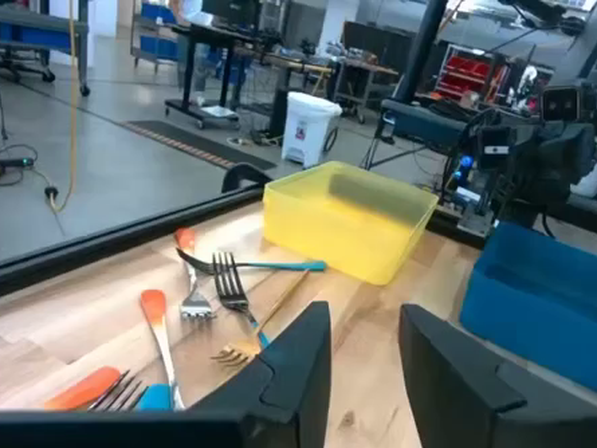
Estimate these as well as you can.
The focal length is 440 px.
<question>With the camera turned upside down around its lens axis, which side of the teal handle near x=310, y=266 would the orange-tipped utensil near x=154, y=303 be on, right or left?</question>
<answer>Right.</answer>
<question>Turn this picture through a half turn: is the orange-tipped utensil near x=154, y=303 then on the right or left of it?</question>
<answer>Right.</answer>
